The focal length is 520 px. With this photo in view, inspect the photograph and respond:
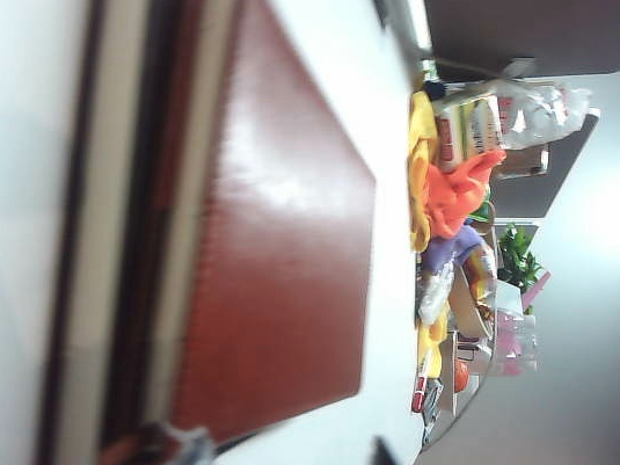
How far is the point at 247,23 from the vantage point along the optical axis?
16.2 centimetres

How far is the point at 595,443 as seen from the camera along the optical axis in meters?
4.171

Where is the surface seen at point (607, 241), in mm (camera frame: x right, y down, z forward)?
(2455, 76, 4224)

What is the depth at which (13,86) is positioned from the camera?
141mm

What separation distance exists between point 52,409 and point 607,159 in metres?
4.862

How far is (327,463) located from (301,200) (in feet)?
0.942

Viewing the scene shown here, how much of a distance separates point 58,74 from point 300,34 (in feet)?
0.685

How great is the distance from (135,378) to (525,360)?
1461mm

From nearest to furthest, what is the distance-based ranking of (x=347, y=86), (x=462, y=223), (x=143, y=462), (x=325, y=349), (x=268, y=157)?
(x=143, y=462), (x=268, y=157), (x=325, y=349), (x=347, y=86), (x=462, y=223)

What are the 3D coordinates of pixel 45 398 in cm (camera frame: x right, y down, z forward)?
(-7.6, 4.8, 15.6)

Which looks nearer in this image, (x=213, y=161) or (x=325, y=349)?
(x=213, y=161)

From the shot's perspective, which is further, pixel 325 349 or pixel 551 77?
pixel 551 77

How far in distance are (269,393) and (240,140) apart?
9.4 cm

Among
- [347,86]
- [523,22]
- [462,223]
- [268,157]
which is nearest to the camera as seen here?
[268,157]

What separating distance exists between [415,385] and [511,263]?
31.33 inches

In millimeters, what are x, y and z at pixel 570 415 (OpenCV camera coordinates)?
(2152, 1513, 4218)

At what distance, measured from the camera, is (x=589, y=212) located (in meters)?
4.260

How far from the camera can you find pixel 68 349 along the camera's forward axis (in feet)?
0.505

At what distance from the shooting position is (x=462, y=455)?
440.1cm

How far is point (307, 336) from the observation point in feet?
0.761

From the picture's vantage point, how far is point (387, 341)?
655 mm

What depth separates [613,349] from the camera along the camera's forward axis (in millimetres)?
4177

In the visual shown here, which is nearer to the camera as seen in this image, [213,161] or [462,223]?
[213,161]
